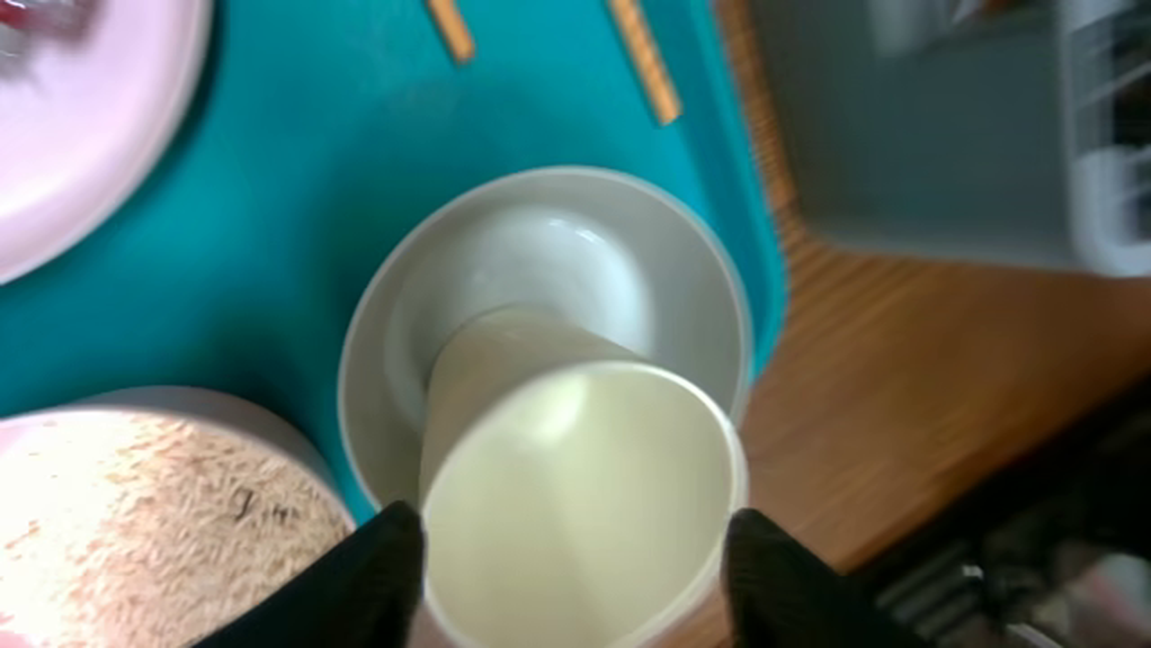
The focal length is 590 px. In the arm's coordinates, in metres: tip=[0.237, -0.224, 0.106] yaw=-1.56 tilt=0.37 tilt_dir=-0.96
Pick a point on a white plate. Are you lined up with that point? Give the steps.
White plate: at (94, 105)
Going straight down, the gripper lands at: (472, 343)
Offset right in the image ≈ -0.095 m
Offset up in the image ≈ 0.073 m
Image right, in the arm's axes = (cos(yaw), sin(yaw)) = (cos(-1.56), sin(-1.56)) = (0.011, -1.000)
Image up, in the arm's axes = (-sin(yaw), cos(yaw)) = (1.000, 0.011)
Move = offset right × image right + offset up × image up = -0.095 × (0.011, -1.000) + 0.073 × (1.000, 0.011) = (0.072, 0.096) m
Target = tip + move = (0.237, -0.224) + (0.072, 0.096) = (0.309, -0.128) m
Length of the move = √(0.072² + 0.096²) = 0.120 m
Lined up (within 0.02 m)? 0.120 ≥ 0.02, so no
